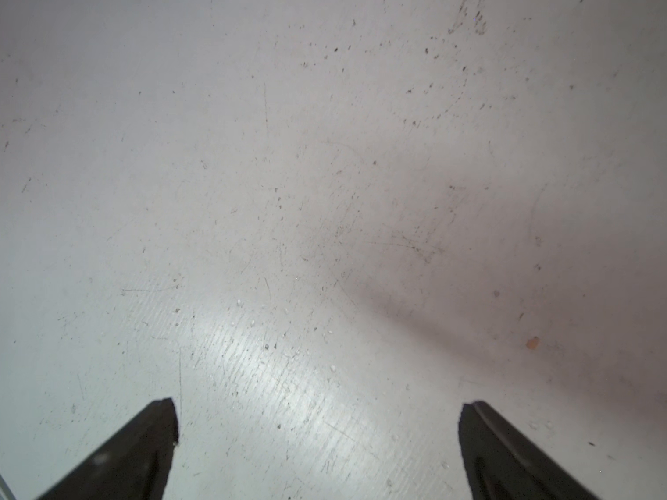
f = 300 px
1. What's the range from the camera to the surface at (553,397)?
about 14 cm
2. What's the range from the camera to the surface at (561,381)?
about 14 cm
3. What's the range from the camera to the surface at (192,175)?
about 21 cm
4. What's the range from the camera to the surface at (420,376)?
about 16 cm
